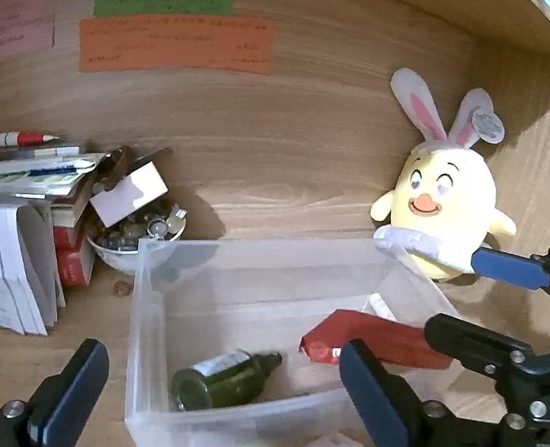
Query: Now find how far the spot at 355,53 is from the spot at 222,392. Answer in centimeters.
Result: 38.8 cm
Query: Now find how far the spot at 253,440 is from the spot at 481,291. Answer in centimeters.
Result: 39.8 cm
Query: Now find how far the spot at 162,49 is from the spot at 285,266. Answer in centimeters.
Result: 25.8 cm
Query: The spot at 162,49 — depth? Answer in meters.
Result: 0.289 m
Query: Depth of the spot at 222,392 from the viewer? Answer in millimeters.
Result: 172 mm
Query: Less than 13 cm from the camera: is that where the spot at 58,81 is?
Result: no
